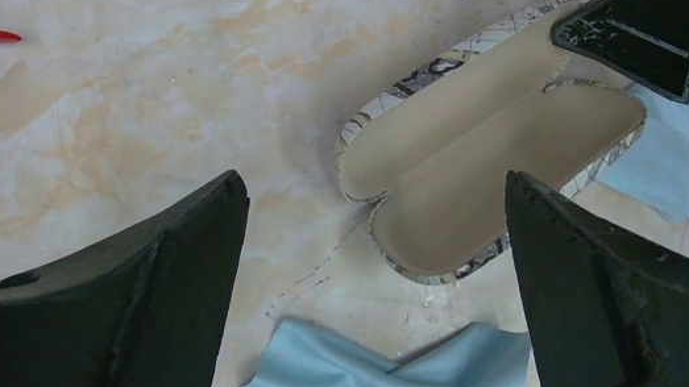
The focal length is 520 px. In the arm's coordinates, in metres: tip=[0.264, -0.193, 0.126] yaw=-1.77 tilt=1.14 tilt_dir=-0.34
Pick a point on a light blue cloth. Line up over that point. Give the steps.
Light blue cloth: at (318, 385)
Where the gripper would land: (312, 211)
Gap right in the image ~ 0.004 m
Gap up in the image ~ -0.079 m
Image right, in the arm's axes = (cos(yaw), sin(yaw)) = (cos(-1.77), sin(-1.77)) = (-0.198, -0.980)
Image up, in the arm's axes = (-sin(yaw), cos(yaw)) = (0.980, -0.198)
Move = gap right * image right + gap up * image up = 0.004 * (-0.198, -0.980) + (-0.079) * (0.980, -0.198) = (-0.078, 0.012) m
New position = tip + move = (0.264, -0.193) + (-0.078, 0.012) = (0.186, -0.181) m
Length of the move = sqrt((-0.078)**2 + 0.012**2) = 0.079 m
Already lined up (within 0.02 m)? 0.079 >= 0.02, so no
